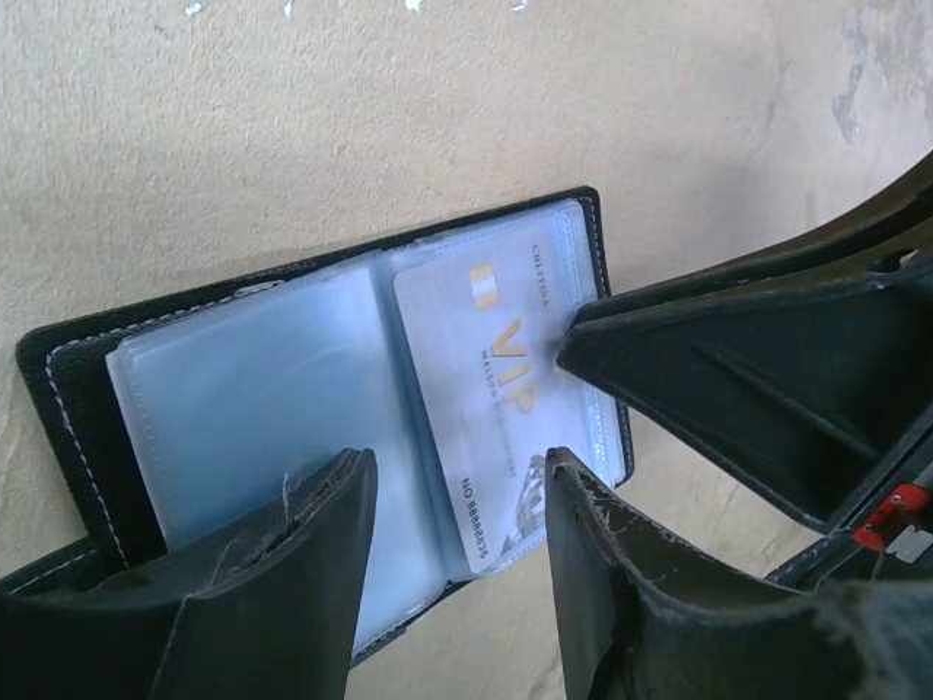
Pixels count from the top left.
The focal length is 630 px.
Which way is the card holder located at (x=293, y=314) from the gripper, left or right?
The answer is left.

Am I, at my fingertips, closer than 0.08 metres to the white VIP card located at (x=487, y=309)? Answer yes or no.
yes

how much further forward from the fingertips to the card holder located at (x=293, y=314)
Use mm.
About 13 millimetres.

